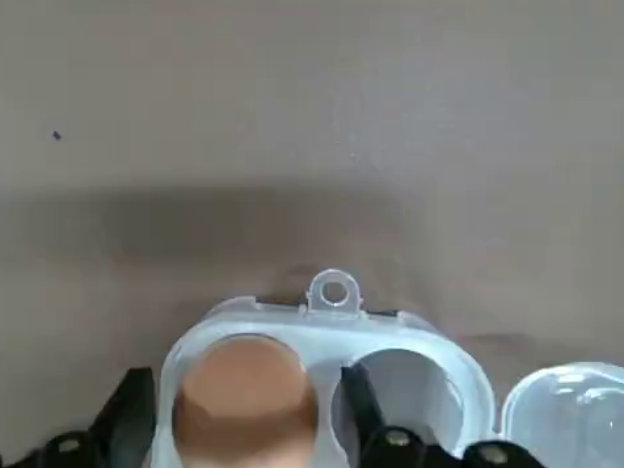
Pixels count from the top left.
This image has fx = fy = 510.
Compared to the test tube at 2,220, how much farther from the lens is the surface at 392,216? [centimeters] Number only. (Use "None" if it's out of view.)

None

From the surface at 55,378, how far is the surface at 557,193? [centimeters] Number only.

19.7

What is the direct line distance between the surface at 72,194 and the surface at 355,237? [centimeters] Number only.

10.6

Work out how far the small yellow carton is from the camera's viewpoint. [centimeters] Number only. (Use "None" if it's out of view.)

None

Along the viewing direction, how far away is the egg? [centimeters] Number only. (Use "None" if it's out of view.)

13.9

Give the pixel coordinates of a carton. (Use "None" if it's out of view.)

328,359

